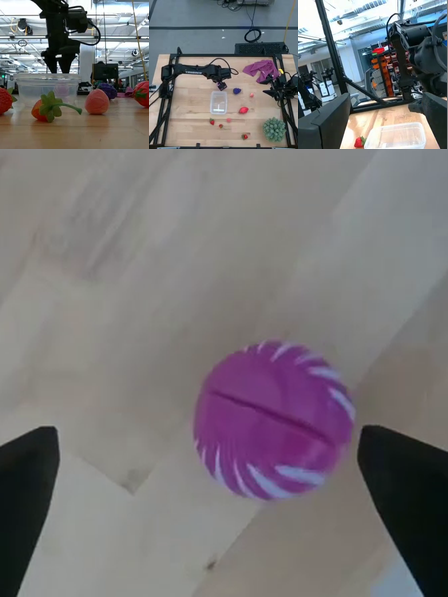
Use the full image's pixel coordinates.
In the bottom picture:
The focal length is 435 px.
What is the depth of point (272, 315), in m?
0.169
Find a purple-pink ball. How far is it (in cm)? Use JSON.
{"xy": [273, 419], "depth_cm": 13.2}
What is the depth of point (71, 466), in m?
0.189
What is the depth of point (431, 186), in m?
0.155
